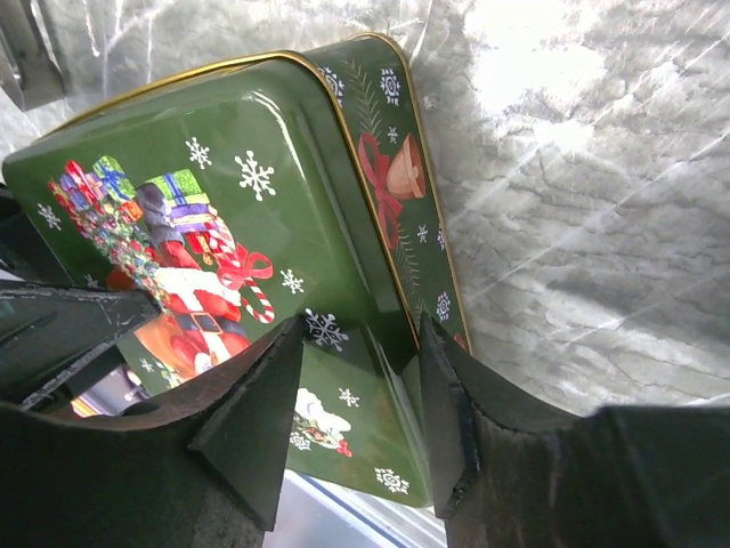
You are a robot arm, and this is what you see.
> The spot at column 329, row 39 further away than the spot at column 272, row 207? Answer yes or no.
Yes
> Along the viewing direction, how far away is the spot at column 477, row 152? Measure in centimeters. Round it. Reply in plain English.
About 15 cm.
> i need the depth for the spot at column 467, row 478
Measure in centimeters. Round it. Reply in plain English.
Looks like 7 cm.
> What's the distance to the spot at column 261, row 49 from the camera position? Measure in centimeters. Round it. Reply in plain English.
Around 17 cm.
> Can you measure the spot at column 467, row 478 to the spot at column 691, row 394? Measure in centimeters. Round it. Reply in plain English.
approx 13 cm
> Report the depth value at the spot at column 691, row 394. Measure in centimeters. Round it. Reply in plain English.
Approximately 15 cm.
